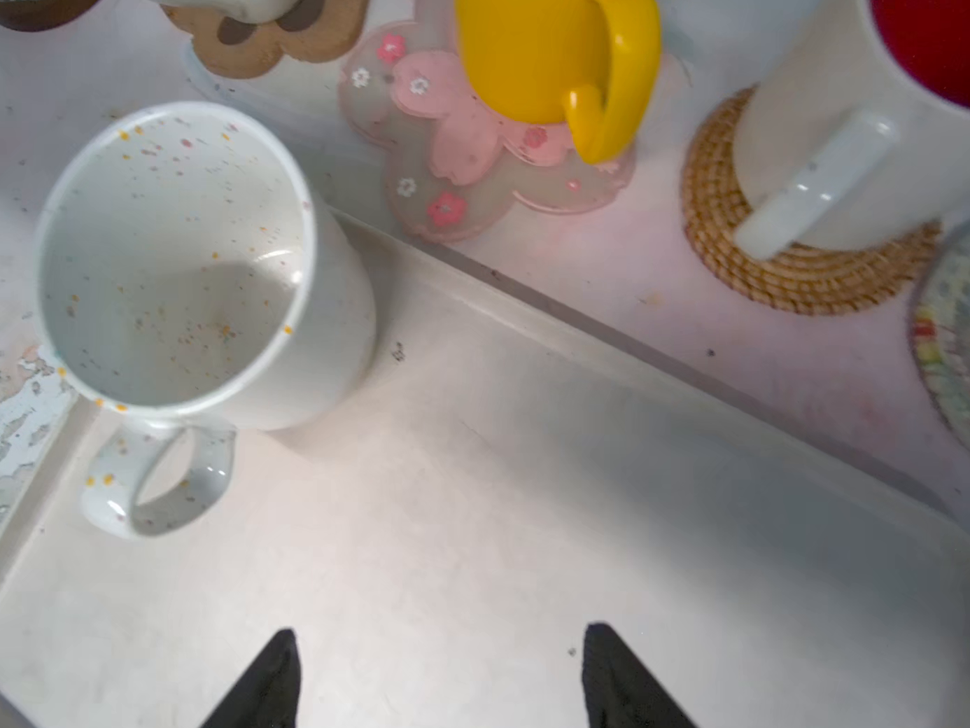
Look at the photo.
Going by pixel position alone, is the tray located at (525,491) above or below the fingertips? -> above
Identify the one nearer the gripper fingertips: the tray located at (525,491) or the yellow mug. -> the tray
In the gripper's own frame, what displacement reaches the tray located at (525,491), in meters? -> right: 0.040 meters, down: 0.048 meters and forward: 0.104 meters
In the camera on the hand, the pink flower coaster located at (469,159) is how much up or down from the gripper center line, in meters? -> up: 0.073 meters
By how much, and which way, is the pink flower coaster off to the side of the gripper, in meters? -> right: 0.017 meters
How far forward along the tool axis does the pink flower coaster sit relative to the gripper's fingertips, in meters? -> 0.195 meters
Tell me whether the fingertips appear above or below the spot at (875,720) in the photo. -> above
